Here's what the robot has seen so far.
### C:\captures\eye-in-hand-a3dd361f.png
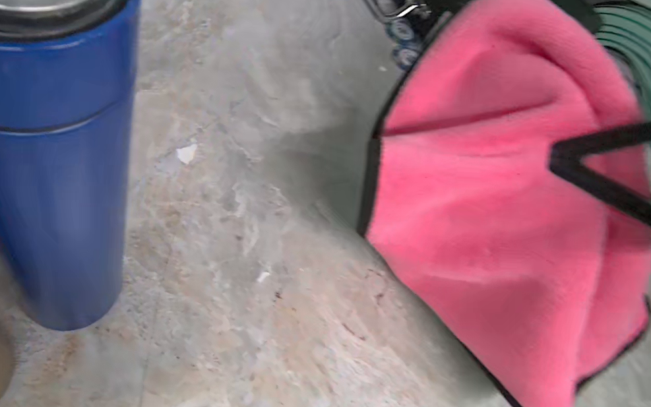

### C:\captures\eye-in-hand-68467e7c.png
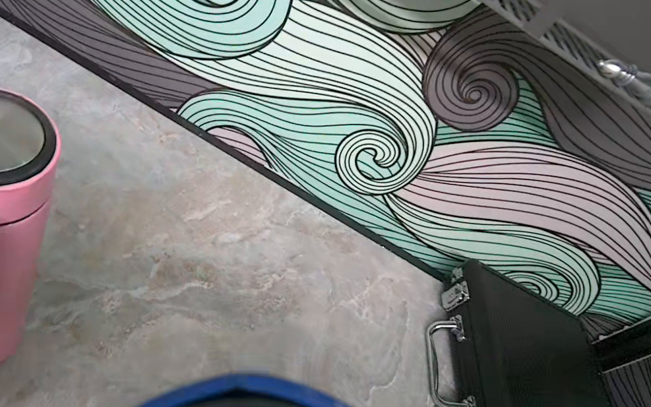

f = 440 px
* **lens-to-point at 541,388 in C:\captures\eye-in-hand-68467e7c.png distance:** 59.2 cm
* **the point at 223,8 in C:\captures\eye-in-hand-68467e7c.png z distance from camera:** 54.0 cm
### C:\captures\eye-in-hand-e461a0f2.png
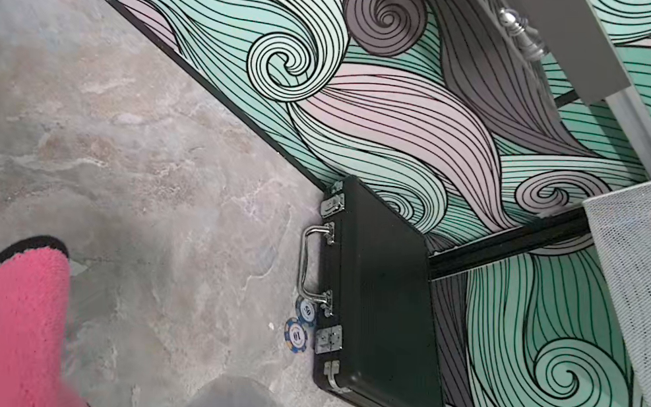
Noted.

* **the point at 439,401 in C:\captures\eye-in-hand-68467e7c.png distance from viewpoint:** 56.6 cm
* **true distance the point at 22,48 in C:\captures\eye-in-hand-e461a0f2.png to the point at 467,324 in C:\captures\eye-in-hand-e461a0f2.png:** 77.2 cm
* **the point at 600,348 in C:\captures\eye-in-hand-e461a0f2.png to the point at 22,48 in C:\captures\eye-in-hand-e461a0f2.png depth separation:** 30.1 cm
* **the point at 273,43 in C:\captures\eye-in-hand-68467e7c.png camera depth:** 56.4 cm
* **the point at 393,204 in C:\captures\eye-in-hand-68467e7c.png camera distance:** 70.4 cm
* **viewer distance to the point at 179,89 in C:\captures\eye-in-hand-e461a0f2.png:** 56.2 cm
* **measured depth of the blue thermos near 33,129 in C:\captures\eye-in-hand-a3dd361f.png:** 10.7 cm
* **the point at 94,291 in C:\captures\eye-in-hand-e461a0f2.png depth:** 37.8 cm
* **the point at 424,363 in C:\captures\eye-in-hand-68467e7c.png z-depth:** 59.7 cm
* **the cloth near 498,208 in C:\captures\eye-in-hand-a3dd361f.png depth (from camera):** 30.5 cm
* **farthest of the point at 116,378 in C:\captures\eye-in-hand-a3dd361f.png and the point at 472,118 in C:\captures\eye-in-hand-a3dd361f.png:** the point at 472,118 in C:\captures\eye-in-hand-a3dd361f.png
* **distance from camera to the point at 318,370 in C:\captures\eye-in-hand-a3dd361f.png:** 31.4 cm
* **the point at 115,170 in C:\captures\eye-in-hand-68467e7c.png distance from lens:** 48.6 cm
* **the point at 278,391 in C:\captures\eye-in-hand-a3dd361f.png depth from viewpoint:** 29.6 cm
